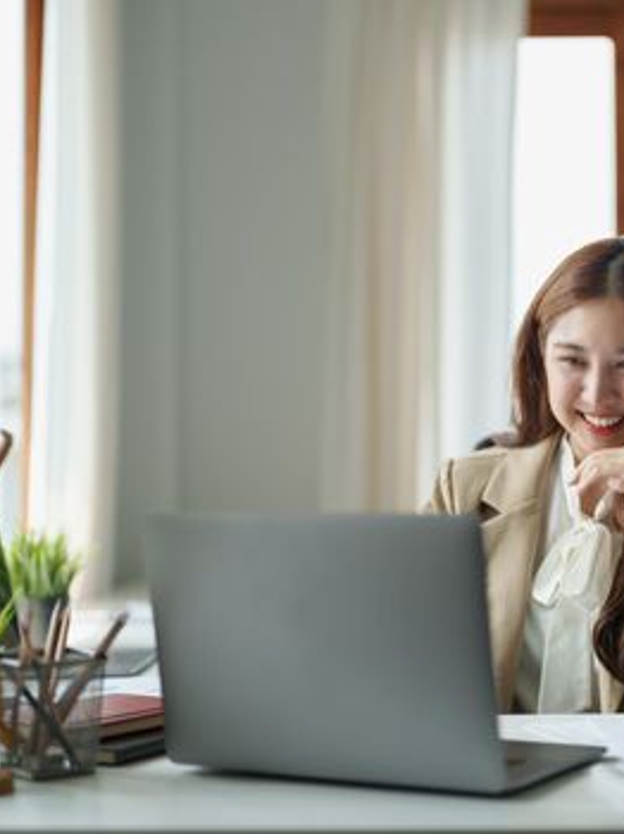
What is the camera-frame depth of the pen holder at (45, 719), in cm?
155.0
